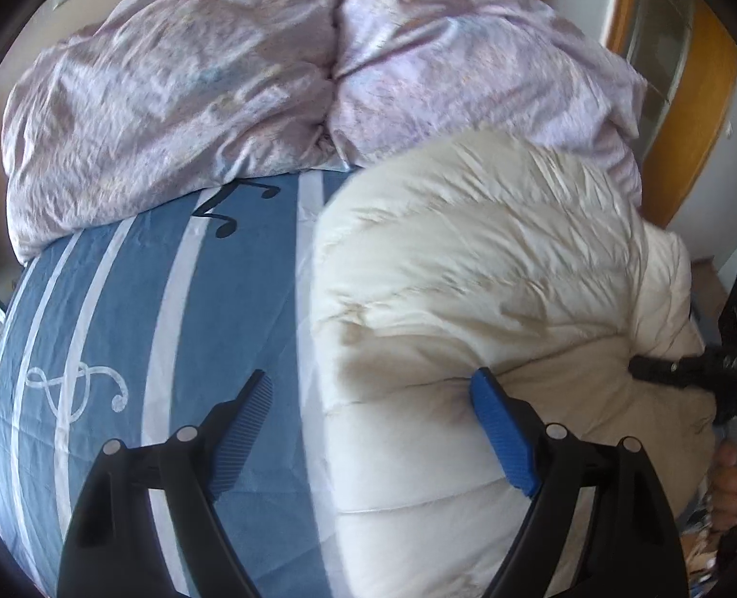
How far from the bed at [221, 320] is the spot at [244, 406]?
Options: 16cm | 7cm | 3cm | 2cm
Answer: 16cm
quick check: the spot at [163, 337] or the spot at [208, 275] closer to cam?
Options: the spot at [163, 337] | the spot at [208, 275]
Answer: the spot at [163, 337]
hey which is further back, the spot at [256, 127] or the bed at [221, 320]
Options: the spot at [256, 127] | the bed at [221, 320]
Answer: the spot at [256, 127]
How far off is the crumpled lilac duvet at [182, 109] from whoever took this picture?
Options: 24cm | 5cm | 12cm
Answer: 24cm
Camera distance of the spot at [255, 469]?
Options: 16cm | 9cm | 5cm | 29cm
Answer: 16cm
How far into the scene is the spot at [244, 406], counting from the camera?
Options: 8cm | 2cm | 4cm | 1cm
Answer: 8cm
What is the distance between the camera and the spot at [422, 100]?
Options: 62cm | 28cm
Answer: 28cm
In the actual world, the spot at [208, 275] is how far from the crumpled lilac duvet at [182, 109]?
Options: 40cm | 22cm
Answer: 22cm
